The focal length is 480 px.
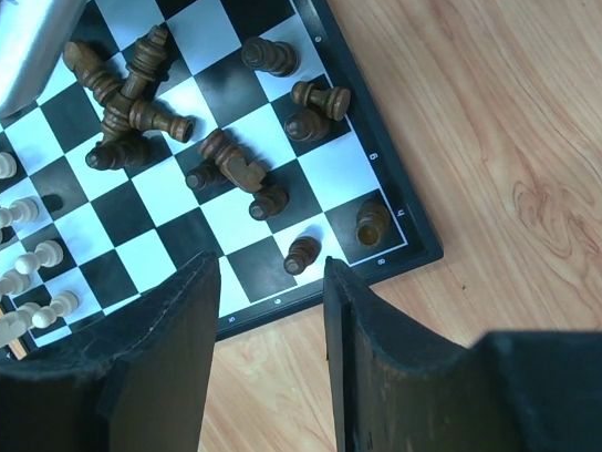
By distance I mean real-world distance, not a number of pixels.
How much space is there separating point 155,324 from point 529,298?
225mm

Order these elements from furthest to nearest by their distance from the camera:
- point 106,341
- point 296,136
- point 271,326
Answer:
point 271,326 → point 296,136 → point 106,341

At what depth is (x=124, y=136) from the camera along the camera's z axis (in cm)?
25.5

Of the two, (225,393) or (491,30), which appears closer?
(491,30)

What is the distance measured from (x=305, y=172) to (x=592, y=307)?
0.164 m

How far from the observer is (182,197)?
0.268m

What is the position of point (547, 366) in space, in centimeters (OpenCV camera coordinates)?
(1.7, 1.0, 3.3)

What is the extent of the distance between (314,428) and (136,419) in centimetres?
26.0

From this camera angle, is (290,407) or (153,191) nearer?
(153,191)

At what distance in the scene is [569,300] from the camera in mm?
252

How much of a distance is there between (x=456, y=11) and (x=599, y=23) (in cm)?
6.3

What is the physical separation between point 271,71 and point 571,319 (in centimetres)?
20.1

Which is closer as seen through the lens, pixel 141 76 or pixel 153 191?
pixel 141 76

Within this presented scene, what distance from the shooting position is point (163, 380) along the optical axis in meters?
0.084

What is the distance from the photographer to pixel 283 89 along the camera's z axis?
239 millimetres

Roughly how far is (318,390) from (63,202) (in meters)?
0.195

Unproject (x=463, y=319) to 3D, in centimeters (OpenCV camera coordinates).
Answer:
(8.9, 5.2, 26.7)

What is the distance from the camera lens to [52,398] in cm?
4.7

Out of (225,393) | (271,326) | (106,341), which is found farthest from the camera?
(225,393)

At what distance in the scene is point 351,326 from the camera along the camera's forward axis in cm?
8.9

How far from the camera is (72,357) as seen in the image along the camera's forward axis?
70 mm

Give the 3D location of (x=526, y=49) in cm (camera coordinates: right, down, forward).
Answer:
(10.7, -8.4, 22.5)

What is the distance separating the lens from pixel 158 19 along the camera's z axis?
0.800 ft
